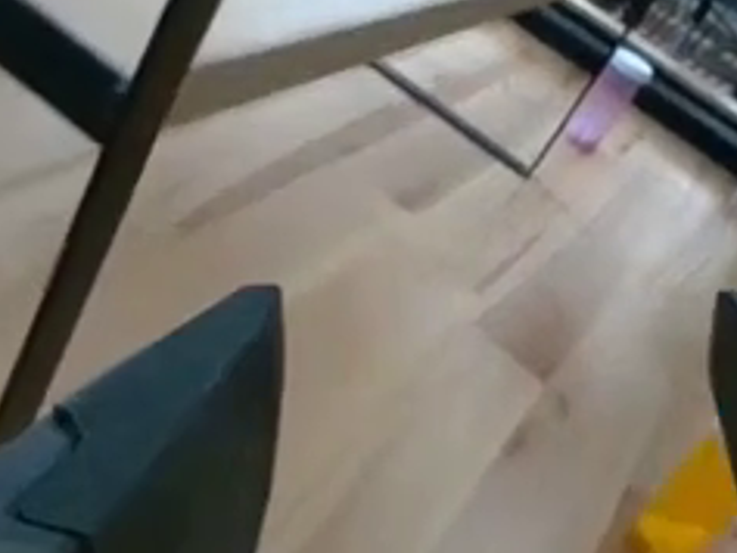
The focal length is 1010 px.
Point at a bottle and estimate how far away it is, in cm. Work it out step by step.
Location: (623, 76)
Edges: (573, 140), (639, 58)
Apparent size = √((639 − 573)² + (140 − 58)²) = 105 px
Real size ≈ 6.5 cm
Distance = focal length × real size ÷ apparent size = 1010 × 6.5 ÷ 105 = 62.5 cm
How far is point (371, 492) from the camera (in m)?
0.307
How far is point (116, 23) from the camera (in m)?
0.150
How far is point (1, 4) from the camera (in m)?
0.145
